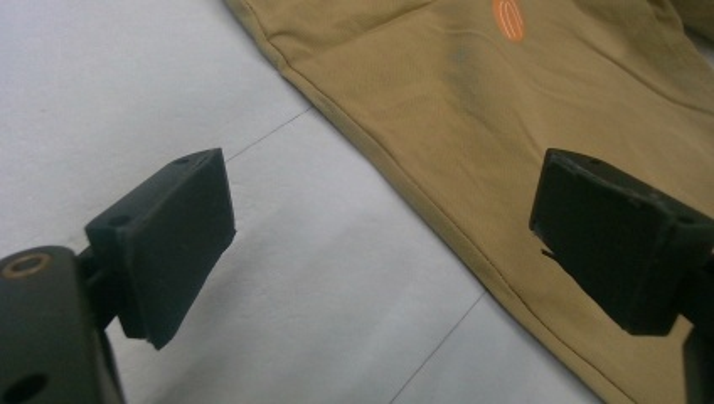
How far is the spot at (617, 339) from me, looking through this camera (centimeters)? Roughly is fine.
Around 12 cm

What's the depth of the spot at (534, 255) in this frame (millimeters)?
Around 129 mm

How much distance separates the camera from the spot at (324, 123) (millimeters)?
Around 140 mm

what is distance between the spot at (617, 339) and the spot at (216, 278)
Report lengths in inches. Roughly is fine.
Around 5 in

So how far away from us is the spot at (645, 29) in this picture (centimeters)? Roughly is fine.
Around 17 cm

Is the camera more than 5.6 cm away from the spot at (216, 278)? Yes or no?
Yes

